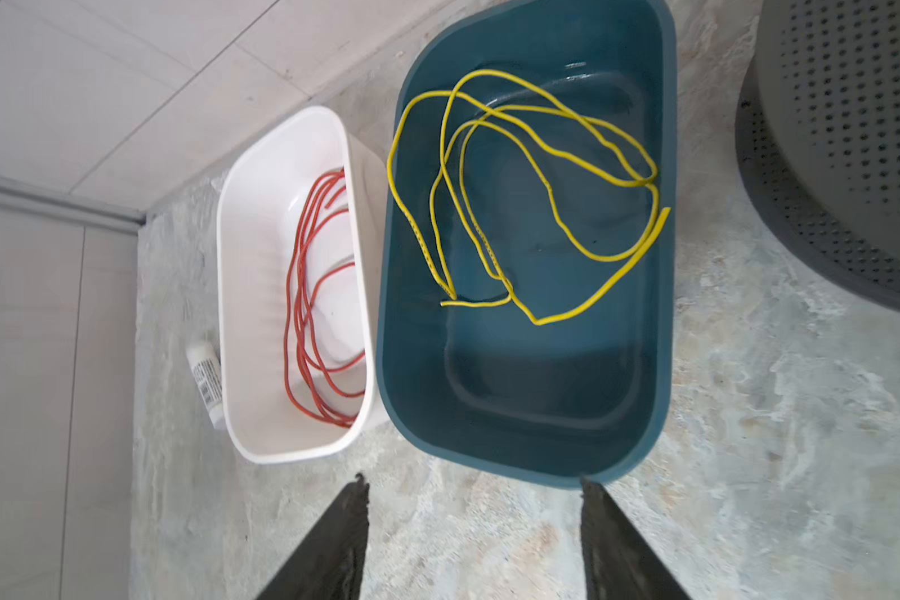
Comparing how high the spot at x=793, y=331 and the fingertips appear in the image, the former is higher.
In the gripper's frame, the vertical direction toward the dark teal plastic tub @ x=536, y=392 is down.
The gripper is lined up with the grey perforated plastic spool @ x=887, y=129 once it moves 15.0 cm right and 7.4 cm up.
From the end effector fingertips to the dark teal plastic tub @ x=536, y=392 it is 16.5 cm.
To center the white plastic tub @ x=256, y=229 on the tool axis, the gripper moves 20.4 cm left and 3.0 cm down.
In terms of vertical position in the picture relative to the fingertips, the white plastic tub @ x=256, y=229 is further up.
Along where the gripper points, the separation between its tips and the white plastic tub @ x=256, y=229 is 29.1 cm.
